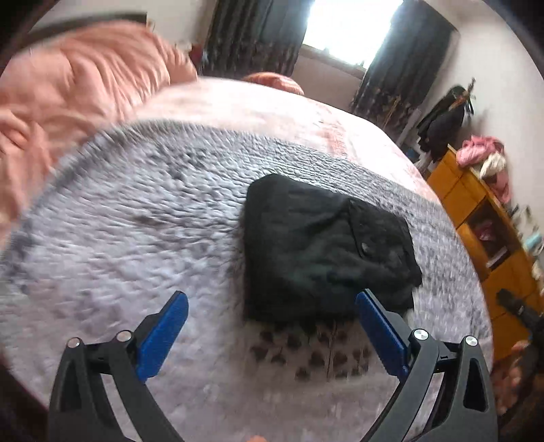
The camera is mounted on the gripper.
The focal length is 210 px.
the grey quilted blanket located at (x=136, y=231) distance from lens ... 29.6 cm
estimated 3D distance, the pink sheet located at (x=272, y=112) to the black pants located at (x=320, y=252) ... 74.8 cm
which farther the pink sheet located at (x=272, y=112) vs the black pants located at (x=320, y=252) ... The pink sheet
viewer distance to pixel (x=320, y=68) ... 222.0 cm
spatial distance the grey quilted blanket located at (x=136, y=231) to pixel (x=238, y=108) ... 67.1 cm
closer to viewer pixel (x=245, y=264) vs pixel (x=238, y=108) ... Pixel (x=245, y=264)
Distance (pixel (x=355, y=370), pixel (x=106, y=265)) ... 42.1 cm
